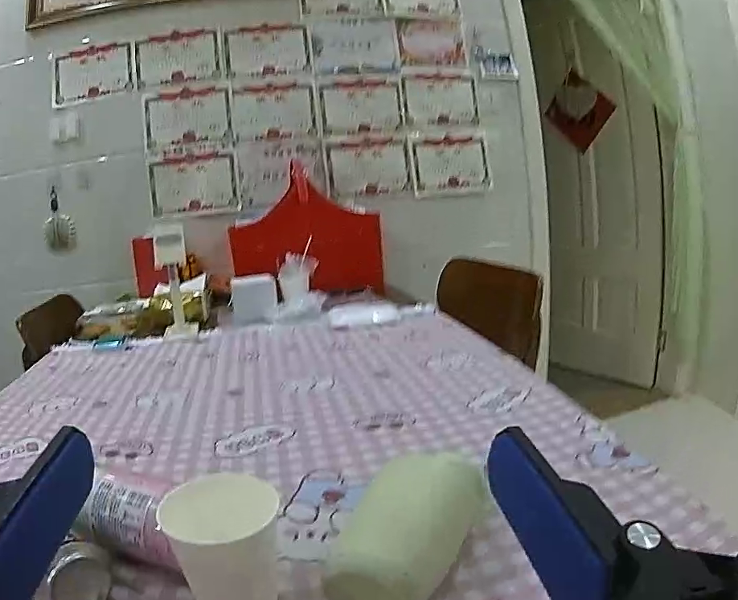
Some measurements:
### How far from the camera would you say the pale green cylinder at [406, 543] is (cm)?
26.0 cm from the camera.

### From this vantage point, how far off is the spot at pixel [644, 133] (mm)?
The camera is 1956 mm from the spot at pixel [644, 133].

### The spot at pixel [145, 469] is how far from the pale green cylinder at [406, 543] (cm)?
My estimate is 32.1 cm.

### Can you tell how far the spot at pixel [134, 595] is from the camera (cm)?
Maybe 27.6 cm.

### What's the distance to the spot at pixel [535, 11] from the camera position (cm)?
Somewhere near 220.3 cm.

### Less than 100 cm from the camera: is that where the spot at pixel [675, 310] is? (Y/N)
N

